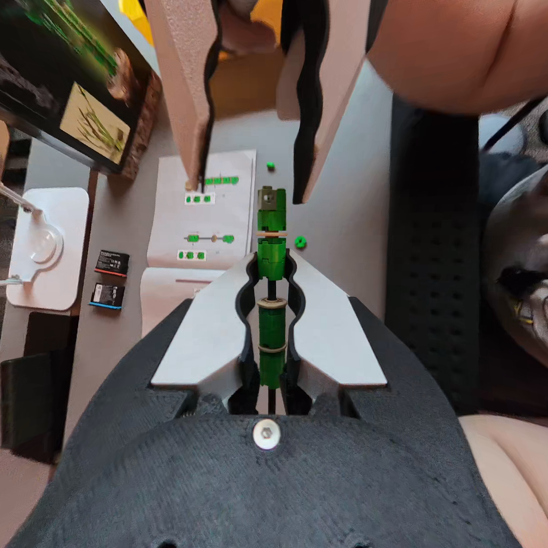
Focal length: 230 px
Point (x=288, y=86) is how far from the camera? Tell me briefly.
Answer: Looking through the camera, point (x=288, y=86) is about 12.5 cm away.
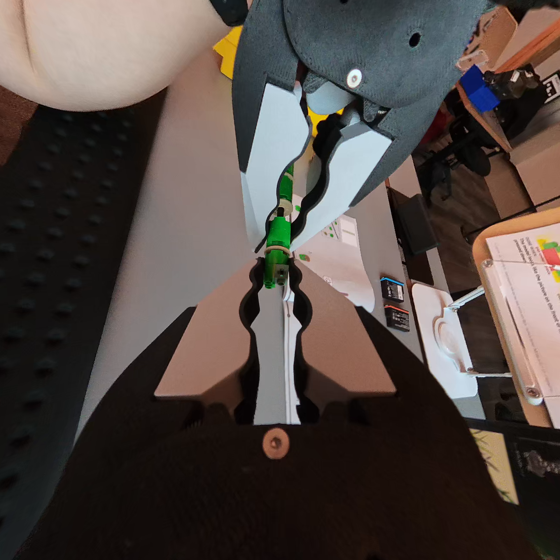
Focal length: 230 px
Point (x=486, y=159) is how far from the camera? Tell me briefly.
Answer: Looking through the camera, point (x=486, y=159) is about 251.3 cm away.
